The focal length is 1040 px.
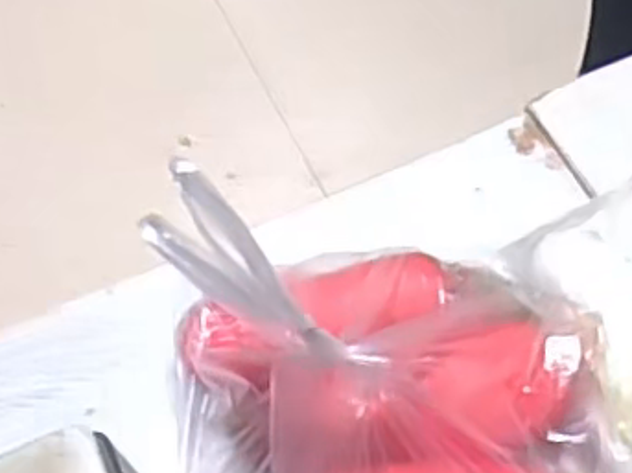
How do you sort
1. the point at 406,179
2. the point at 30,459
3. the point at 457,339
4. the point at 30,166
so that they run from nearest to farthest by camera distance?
the point at 30,459 → the point at 457,339 → the point at 406,179 → the point at 30,166

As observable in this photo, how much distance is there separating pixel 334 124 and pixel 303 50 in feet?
0.470

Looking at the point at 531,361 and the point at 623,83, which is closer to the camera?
the point at 531,361

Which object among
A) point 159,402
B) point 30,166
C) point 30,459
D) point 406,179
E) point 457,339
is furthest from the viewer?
point 30,166

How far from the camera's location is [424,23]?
180.9 centimetres

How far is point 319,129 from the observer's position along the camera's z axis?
182.6cm

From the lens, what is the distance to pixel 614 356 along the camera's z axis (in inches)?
23.20

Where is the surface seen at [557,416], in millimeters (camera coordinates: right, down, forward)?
(134, 100, 566)

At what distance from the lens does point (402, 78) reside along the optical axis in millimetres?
1802

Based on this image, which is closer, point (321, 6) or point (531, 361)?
point (531, 361)

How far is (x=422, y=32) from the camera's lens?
180.6cm

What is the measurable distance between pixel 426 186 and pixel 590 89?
15.2cm

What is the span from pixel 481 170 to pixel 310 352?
0.890 ft

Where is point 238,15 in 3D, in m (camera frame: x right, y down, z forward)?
(-0.136, -0.392, 1.880)

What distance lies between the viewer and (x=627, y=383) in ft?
1.900

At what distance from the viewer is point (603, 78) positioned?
77.5cm

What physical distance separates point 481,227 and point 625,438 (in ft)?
0.616

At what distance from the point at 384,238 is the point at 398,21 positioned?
1180mm

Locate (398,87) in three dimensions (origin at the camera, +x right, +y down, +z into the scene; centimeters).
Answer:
(14.4, -25.8, 180.2)

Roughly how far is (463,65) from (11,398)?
48.98 inches

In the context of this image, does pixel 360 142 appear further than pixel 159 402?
Yes

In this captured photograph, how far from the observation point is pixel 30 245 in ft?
5.835

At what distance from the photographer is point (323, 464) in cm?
52.4
